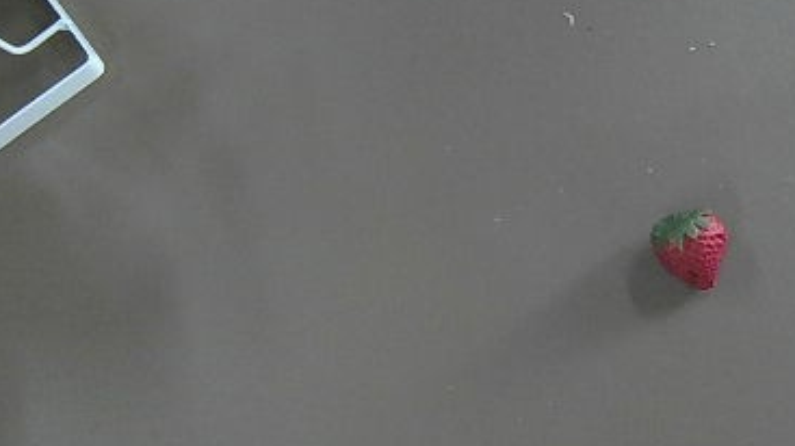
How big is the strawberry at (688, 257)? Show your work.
True size ≈ 3.2 cm
Endpoints: (688, 211), (688, 284)
Size in pixels = 284 - 211 = 73 px
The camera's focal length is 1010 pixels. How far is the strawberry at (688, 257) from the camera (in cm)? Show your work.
Depth = focal length · true size / size in pixels = 1010 · 3.2 / 73 = 44.3 cm
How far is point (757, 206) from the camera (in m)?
0.465
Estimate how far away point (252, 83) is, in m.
0.481
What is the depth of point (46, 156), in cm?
47.5
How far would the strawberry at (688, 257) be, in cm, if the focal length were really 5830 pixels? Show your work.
Depth = focal length · true size / size in pixels = 5830 · 3.2 / 73 = 255.6 cm
